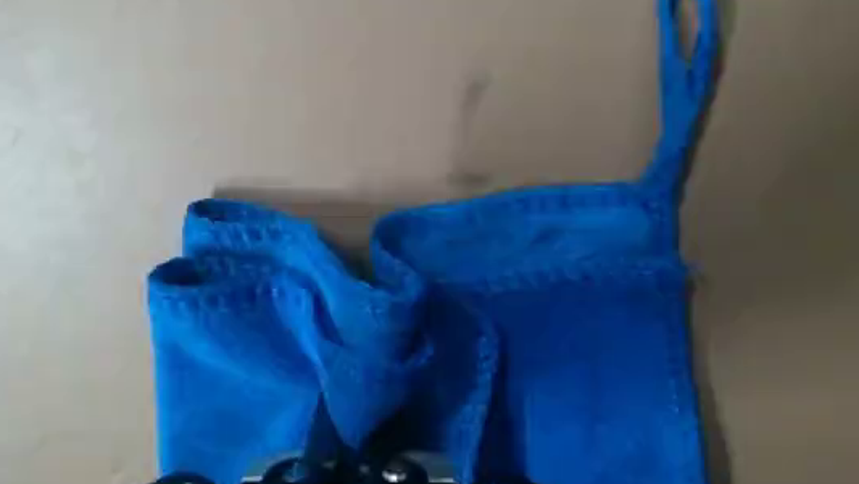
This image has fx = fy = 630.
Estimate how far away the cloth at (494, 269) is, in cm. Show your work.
Real size ≈ 12.1 cm
Endpoints: (157, 268), (685, 270)
Apparent size = √((685 - 157)² + (270 - 268)²) = 528 px
Depth = focal length · real size / apparent size = 630 · 12.1 / 528 = 14.4 cm
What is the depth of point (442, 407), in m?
0.146
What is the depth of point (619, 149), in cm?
13.6
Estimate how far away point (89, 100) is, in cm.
14.5
